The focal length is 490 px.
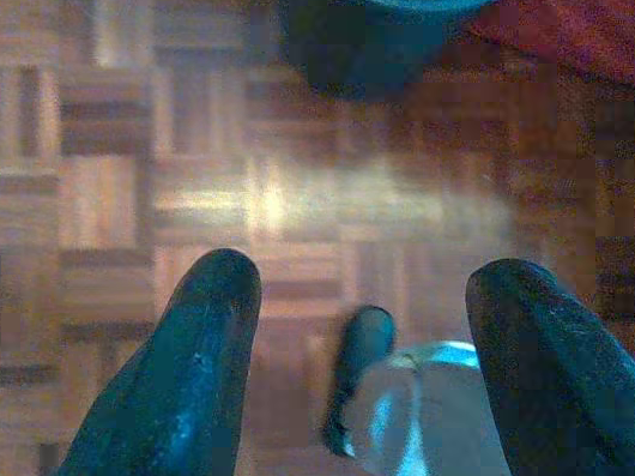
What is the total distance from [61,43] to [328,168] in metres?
0.39

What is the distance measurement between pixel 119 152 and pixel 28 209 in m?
0.14

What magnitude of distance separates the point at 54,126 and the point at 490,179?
595 millimetres

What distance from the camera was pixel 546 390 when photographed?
0.221 ft

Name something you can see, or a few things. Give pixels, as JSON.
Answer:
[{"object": "bin", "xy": [387, 29]}]

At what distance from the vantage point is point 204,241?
2.132 feet

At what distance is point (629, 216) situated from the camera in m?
0.69

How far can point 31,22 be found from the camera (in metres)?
0.65

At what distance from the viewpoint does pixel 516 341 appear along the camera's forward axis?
0.260 feet

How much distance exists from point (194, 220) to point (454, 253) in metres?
0.36

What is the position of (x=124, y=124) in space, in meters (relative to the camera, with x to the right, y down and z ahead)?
(-0.257, -0.151, 0.655)

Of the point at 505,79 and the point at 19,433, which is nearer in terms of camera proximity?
the point at 19,433

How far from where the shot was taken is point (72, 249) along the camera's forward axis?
0.64 metres

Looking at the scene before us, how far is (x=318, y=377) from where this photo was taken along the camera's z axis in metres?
0.64

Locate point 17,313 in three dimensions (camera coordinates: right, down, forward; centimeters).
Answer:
(-38.6, 9.8, 62.6)

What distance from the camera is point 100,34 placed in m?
0.66
